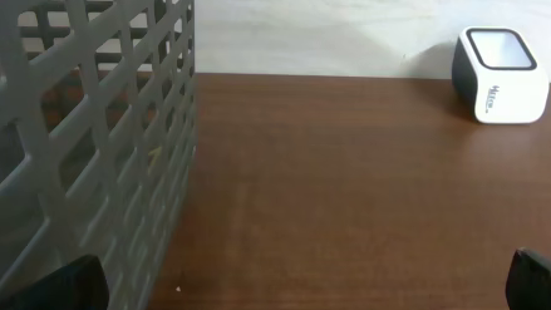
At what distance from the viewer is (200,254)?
331mm

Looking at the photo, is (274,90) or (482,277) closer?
(482,277)

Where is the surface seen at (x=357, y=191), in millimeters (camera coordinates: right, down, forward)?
(79, 35, 391)

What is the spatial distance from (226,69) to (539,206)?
1.500ft

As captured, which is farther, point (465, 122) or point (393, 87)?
point (393, 87)

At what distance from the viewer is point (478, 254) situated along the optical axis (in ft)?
1.049

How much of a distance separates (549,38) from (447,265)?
1.471 ft

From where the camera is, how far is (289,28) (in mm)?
588

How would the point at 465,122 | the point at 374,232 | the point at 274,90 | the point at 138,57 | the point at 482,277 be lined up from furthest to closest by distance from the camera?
the point at 274,90 → the point at 465,122 → the point at 374,232 → the point at 482,277 → the point at 138,57

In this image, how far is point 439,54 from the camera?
0.587 m

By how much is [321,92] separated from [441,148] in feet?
0.634

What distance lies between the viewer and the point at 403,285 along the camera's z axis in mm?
298

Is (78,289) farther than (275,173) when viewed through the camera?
No

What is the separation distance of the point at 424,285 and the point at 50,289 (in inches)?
10.81

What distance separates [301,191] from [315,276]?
101 mm

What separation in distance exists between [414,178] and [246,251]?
0.186 m

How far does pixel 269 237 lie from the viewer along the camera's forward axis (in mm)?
344

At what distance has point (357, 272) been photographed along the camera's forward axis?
310mm

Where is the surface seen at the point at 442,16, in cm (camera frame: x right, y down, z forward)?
(24.1, -19.9, 55.7)

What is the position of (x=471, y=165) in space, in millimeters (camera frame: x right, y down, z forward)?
(210, 11, 421)

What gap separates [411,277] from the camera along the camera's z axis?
11.98 inches

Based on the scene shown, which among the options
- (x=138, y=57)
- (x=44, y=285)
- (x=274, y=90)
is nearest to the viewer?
(x=44, y=285)

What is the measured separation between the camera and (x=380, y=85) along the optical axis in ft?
1.928
